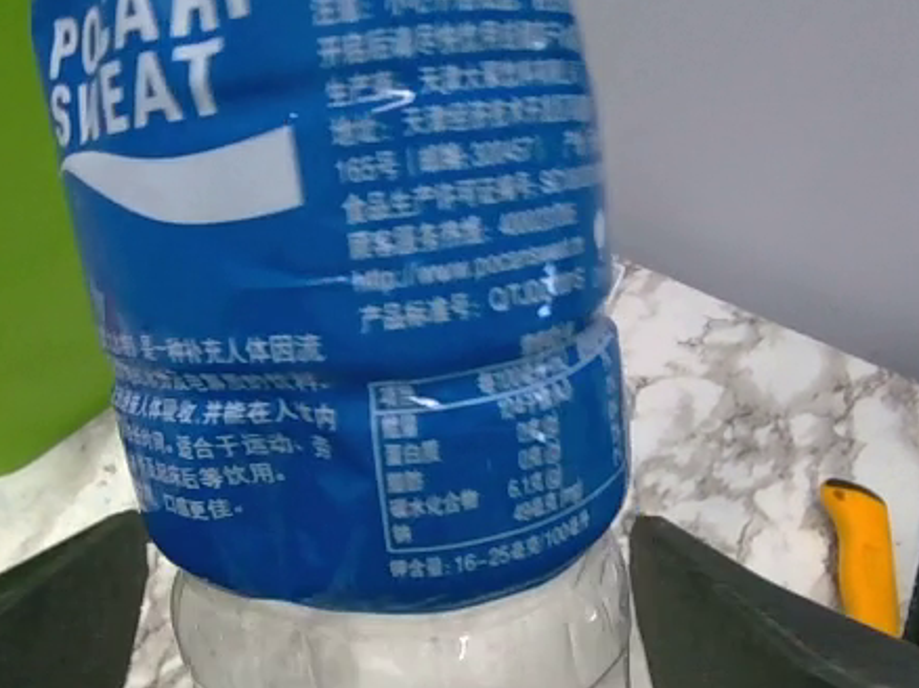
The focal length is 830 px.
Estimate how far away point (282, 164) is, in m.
0.083
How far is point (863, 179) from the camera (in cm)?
62.6
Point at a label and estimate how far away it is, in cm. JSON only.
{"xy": [326, 137], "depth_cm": 8.2}
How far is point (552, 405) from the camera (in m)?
0.095
